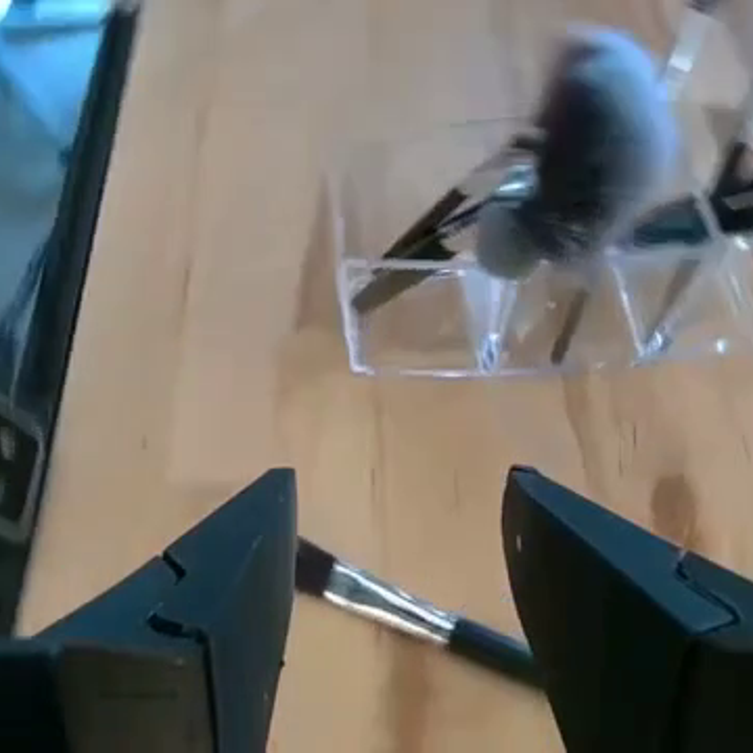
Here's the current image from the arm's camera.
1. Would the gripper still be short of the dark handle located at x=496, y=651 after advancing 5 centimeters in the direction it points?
yes
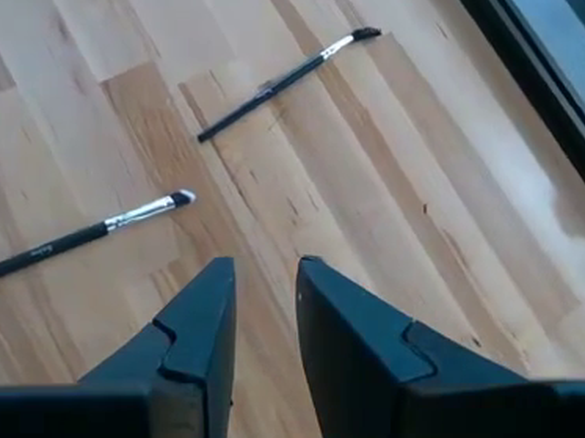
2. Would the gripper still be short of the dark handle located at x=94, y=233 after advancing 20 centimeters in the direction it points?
no
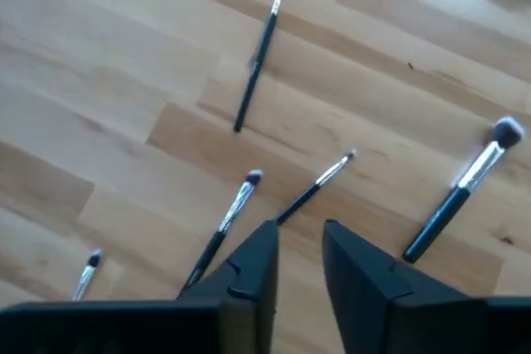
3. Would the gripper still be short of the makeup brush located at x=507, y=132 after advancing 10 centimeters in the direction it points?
yes
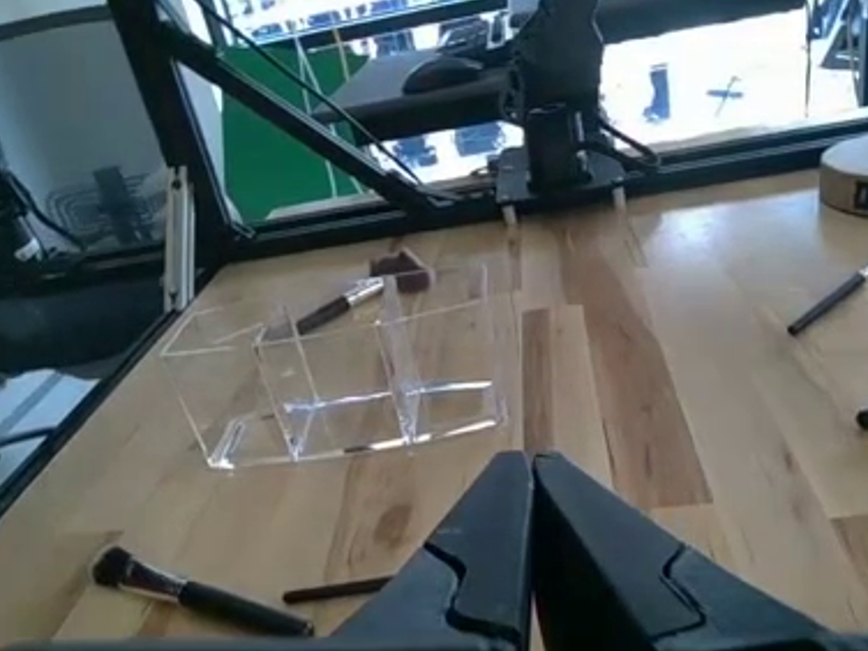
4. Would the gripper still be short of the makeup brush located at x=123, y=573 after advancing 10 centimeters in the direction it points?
yes
